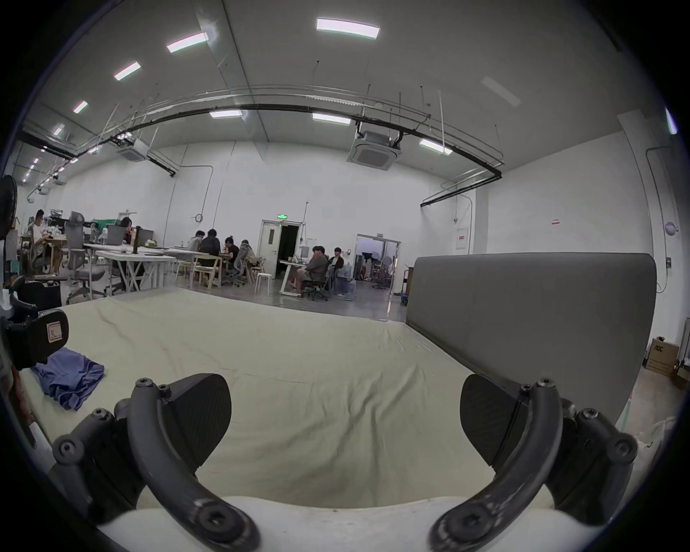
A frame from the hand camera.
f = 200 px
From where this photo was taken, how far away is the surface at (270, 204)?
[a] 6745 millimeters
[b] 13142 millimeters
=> [a]
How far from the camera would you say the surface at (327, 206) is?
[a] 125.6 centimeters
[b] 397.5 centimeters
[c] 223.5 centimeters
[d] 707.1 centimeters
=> [d]
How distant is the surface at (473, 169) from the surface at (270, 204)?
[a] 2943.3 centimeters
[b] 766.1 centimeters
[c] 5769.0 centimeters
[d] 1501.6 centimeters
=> [b]
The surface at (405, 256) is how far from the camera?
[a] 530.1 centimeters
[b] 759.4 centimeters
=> [b]
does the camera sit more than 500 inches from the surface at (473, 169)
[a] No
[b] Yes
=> [a]
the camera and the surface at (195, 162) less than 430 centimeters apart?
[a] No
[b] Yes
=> [a]
